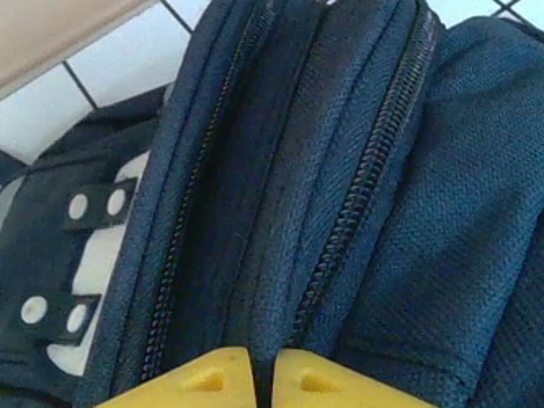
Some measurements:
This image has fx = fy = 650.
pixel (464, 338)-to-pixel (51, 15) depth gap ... 42.4 centimetres
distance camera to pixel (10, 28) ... 51.2 centimetres
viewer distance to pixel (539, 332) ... 10.4 centimetres
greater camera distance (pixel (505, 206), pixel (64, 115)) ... Pixel (64, 115)
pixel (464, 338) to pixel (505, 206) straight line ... 2.4 centimetres
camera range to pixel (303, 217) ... 10.1 centimetres
